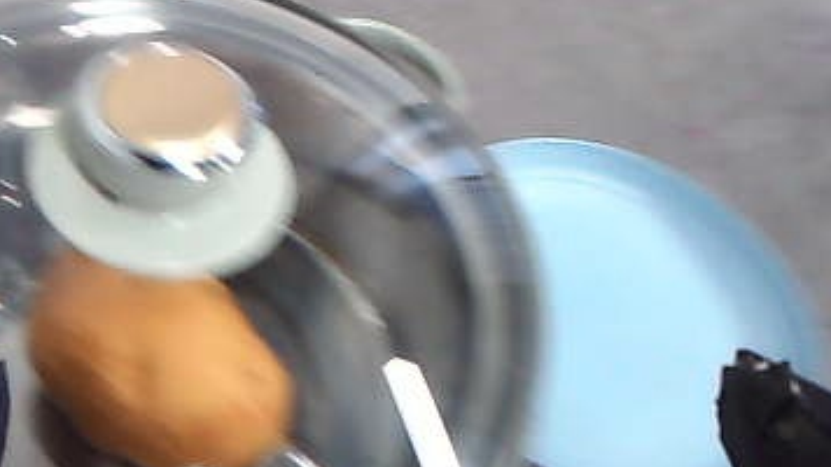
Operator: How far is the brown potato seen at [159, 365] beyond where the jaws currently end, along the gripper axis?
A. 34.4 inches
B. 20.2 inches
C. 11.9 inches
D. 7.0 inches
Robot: D. 7.0 inches
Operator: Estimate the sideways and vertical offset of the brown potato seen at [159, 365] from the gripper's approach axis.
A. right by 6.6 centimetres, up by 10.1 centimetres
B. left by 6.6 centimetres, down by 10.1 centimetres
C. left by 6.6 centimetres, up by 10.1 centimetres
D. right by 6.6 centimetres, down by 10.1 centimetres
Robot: B. left by 6.6 centimetres, down by 10.1 centimetres
